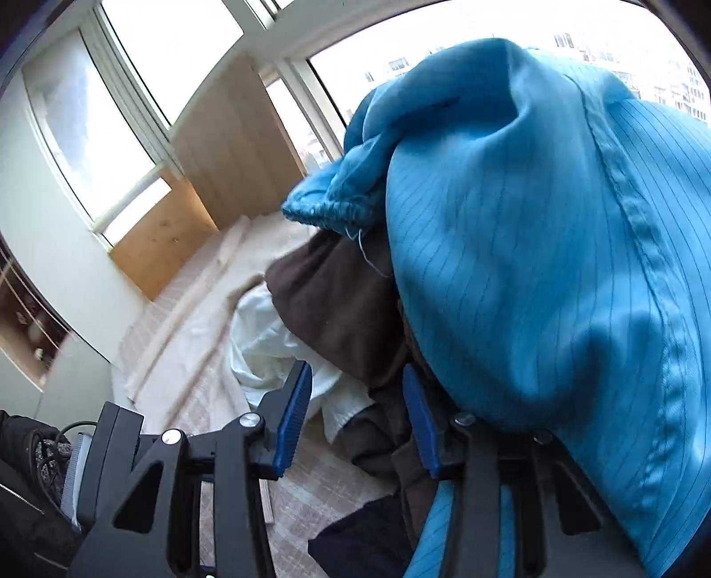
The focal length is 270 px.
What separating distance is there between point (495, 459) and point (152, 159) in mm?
1274

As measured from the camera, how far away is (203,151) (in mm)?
661

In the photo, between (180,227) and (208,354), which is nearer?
(208,354)

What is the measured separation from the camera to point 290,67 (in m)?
0.422

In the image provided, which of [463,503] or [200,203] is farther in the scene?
[200,203]

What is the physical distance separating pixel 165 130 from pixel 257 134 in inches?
25.22

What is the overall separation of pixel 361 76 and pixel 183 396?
68.2 cm

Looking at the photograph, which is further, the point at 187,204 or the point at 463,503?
the point at 187,204

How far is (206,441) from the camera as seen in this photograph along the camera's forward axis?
6.5 cm

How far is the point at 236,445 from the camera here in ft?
0.199

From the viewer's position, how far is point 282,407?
82 millimetres

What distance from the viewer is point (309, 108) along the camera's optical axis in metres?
0.494

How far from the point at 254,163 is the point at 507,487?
2.439ft

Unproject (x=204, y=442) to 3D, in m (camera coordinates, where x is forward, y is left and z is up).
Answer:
(0.065, 0.046, -0.044)

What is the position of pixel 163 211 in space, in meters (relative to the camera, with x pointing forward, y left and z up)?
(0.804, 0.719, 0.314)

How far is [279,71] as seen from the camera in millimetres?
431

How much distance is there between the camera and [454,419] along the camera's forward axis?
2.77 inches

